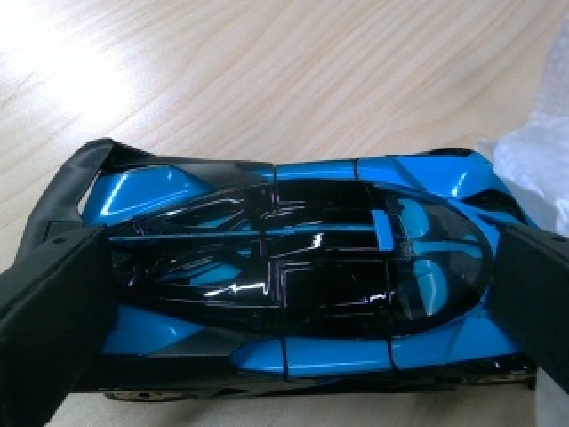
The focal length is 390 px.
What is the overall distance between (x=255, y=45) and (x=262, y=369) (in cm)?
15.7

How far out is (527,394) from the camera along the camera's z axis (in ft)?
0.36

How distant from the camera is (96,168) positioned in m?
0.10

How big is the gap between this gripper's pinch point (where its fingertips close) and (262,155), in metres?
0.05

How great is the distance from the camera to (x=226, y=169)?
0.326 feet

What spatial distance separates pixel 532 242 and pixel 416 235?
0.02 meters

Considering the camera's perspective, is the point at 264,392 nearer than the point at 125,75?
Yes

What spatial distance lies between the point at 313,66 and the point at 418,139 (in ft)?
0.20

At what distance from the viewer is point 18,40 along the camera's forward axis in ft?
0.62

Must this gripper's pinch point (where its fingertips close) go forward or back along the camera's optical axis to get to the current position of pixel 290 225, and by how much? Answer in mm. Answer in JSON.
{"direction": "back", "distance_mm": 26}

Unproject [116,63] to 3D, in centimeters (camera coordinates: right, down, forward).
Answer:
(-8.1, -7.2, 18.1)

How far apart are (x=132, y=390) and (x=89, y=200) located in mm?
46

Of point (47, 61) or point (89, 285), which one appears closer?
point (89, 285)

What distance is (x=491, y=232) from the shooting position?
0.10 m

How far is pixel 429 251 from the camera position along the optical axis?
0.09 m

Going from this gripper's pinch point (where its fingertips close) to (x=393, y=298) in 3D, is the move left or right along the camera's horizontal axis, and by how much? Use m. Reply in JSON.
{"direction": "right", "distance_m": 0.022}

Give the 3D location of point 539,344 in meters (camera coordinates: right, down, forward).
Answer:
(0.048, 0.025, 0.075)

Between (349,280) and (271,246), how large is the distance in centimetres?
2.1

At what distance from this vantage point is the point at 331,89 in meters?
0.17

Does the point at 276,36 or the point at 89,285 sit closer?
the point at 89,285

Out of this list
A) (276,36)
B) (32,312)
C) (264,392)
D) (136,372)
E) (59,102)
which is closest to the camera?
(32,312)

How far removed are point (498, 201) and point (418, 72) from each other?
0.10 metres

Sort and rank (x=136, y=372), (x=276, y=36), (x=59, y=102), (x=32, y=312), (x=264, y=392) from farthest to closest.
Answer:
(x=276, y=36), (x=59, y=102), (x=264, y=392), (x=136, y=372), (x=32, y=312)

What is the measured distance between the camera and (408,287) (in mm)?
94

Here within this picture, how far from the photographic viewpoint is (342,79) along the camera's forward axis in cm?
17.8

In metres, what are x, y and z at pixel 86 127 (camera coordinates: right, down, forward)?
(-0.084, -0.037, 0.159)

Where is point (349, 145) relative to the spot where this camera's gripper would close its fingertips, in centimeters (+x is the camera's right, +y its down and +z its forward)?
(2.3, -3.5, 4.3)
